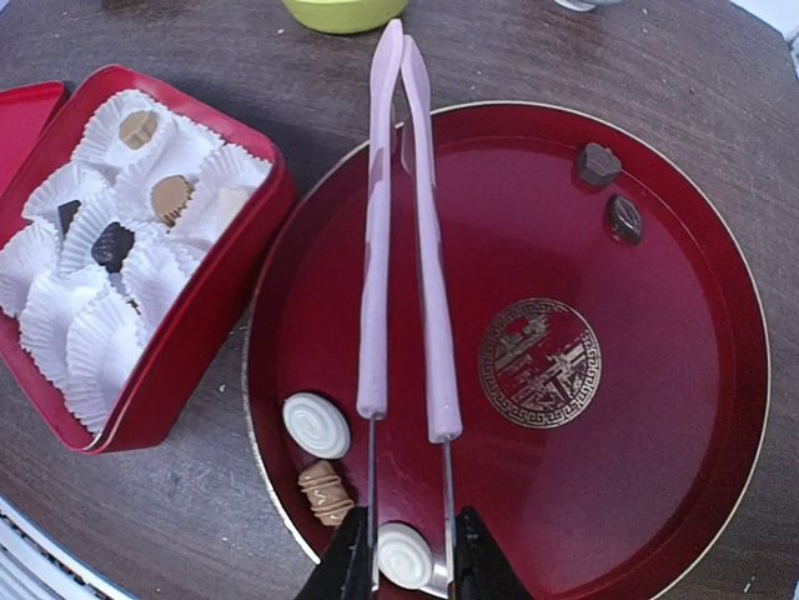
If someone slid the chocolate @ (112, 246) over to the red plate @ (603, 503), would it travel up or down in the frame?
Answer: down
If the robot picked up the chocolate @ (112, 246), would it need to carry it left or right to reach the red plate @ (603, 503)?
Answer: right
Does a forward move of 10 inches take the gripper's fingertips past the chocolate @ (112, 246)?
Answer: yes
